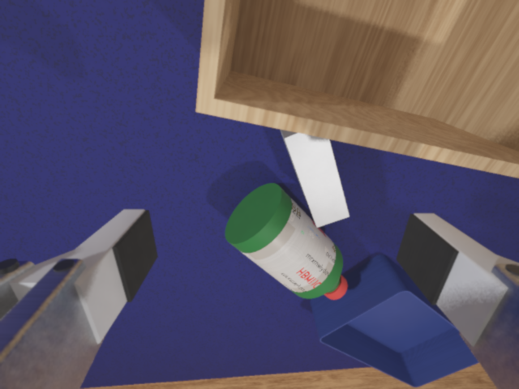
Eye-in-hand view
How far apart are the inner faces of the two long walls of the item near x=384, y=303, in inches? 4.9
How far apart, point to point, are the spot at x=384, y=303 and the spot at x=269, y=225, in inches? 11.0
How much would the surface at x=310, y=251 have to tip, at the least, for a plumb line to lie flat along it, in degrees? 51
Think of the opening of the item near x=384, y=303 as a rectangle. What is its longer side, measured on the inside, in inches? 9.7
